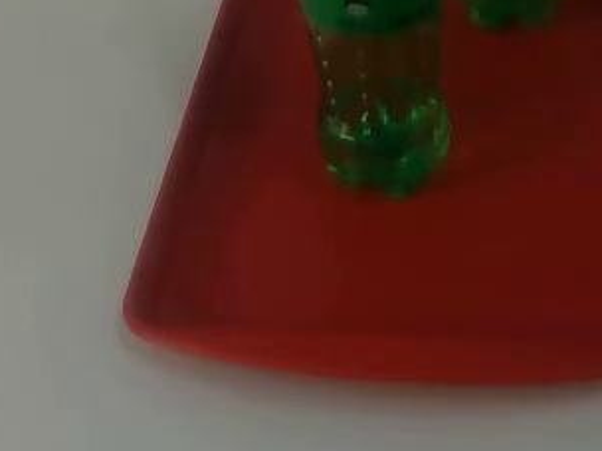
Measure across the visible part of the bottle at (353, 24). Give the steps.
Physical size ~ 5.3 cm
Opposite edges: (309, 26), (437, 22)
Size in pixels = sqrt((437 - 309)**2 + (26 - 22)**2) = 128 px
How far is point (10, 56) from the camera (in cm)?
64.9
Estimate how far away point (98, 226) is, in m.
0.56
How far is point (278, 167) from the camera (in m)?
0.58
